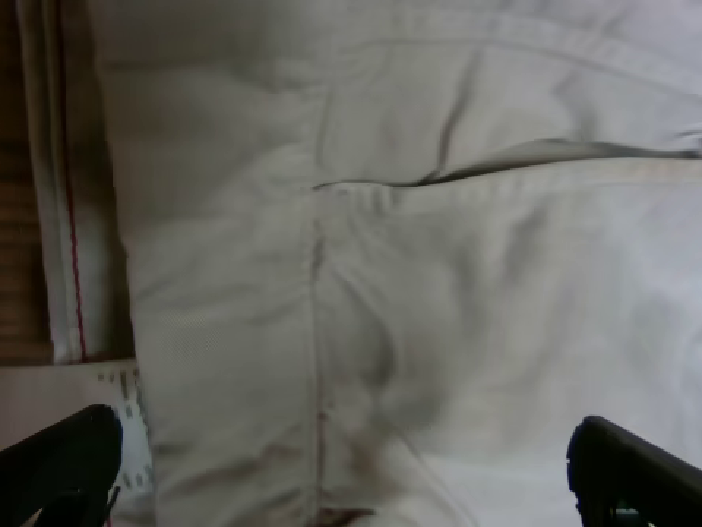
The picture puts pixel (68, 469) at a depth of 7.8cm.
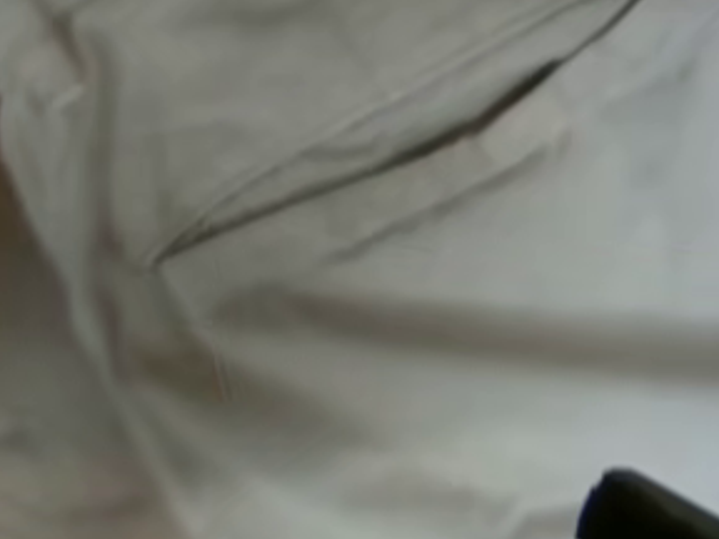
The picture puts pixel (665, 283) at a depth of 22.3cm.
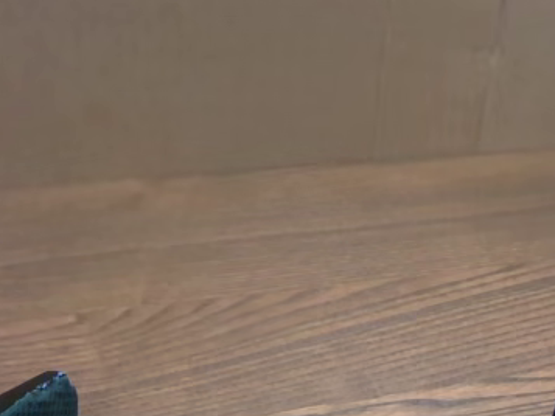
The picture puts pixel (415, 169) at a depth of 61.9cm.
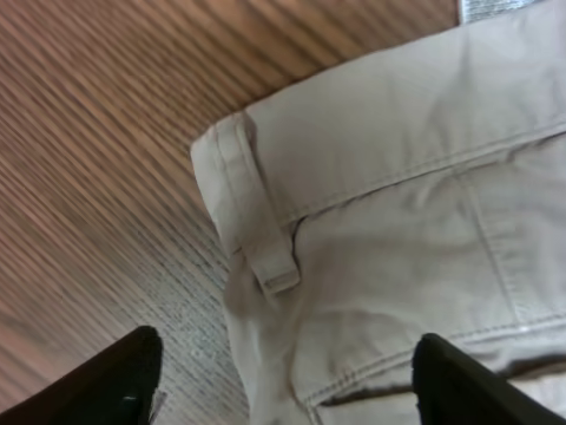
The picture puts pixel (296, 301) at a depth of 13.6cm.
